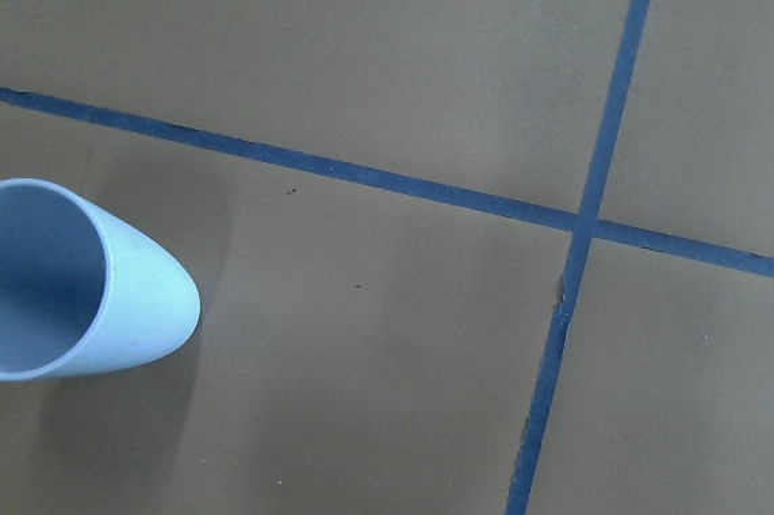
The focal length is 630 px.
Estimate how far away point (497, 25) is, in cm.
34.4
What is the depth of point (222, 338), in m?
0.339
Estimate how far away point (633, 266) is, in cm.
32.7
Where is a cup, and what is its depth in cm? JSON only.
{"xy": [85, 264], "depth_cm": 31.7}
